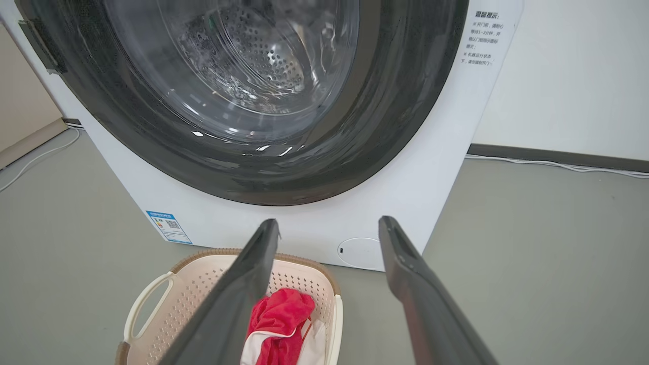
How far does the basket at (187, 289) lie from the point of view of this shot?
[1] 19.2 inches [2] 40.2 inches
[1]
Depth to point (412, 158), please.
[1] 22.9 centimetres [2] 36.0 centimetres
[2]
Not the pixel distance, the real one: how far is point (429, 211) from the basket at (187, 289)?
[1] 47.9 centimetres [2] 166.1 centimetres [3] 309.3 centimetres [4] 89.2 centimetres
[1]
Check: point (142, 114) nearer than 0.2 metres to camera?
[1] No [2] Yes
[1]
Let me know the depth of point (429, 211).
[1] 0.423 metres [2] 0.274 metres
[1]
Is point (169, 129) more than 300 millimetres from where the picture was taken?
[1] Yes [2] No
[1]
